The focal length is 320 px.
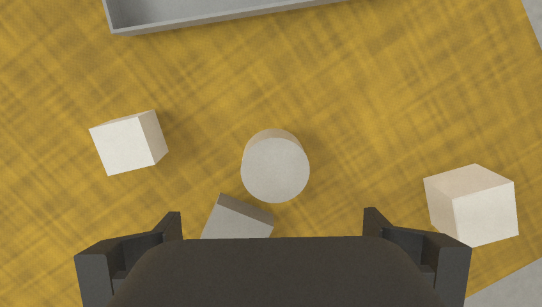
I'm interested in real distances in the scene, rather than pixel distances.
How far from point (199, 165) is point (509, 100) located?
0.229 meters

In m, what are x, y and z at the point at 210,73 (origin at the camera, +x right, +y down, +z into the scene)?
(-0.041, -0.054, 0.220)

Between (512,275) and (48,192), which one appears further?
(512,275)

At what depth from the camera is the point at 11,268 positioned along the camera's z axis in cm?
25.7

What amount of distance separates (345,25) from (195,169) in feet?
0.476

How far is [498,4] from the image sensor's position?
0.213 meters

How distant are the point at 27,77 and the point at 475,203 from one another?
30.7cm

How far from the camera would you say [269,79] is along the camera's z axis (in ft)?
0.730

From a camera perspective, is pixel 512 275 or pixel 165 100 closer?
pixel 165 100

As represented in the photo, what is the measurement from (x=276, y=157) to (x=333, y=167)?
0.184 feet

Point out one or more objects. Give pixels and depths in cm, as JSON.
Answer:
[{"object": "cube", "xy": [130, 142], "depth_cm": 20.0}, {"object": "block", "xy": [237, 220], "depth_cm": 22.8}, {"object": "cylinder", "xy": [274, 166], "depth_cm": 20.9}]

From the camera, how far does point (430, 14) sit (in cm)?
21.4

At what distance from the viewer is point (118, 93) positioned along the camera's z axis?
222 millimetres

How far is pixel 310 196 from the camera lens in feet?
0.812

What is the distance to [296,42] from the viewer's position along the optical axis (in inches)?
8.52

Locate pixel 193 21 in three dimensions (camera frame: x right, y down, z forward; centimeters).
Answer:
(-4.6, -7.9, 19.3)

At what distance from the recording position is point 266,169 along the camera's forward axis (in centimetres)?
21.0

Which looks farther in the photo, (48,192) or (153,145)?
(48,192)
